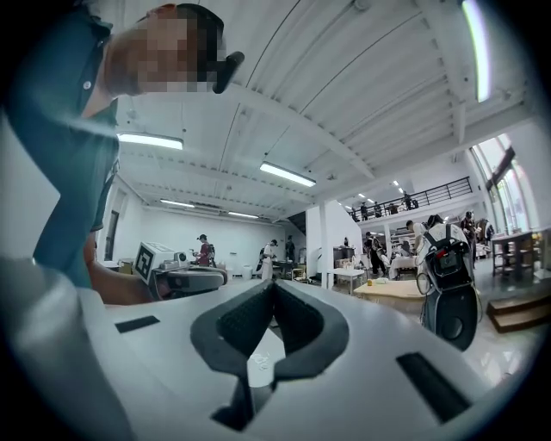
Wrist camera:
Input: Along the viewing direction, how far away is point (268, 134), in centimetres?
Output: Roughly 171.8 cm.
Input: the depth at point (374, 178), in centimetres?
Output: The camera is 226.6 cm from point (374, 178).
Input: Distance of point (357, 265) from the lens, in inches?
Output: Point (357, 265) sits about 106.7 in away.
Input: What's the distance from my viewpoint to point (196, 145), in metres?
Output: It's 1.824 m away.
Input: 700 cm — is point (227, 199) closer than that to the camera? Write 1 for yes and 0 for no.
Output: 1
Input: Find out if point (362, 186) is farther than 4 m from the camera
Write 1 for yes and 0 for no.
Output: 0
